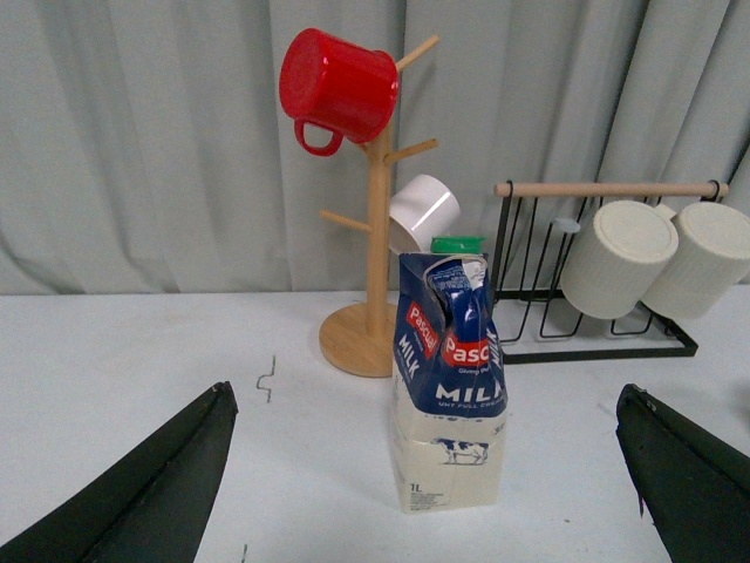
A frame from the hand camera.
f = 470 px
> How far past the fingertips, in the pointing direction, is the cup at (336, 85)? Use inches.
11.2 in
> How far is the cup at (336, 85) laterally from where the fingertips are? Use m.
Left by 0.036 m
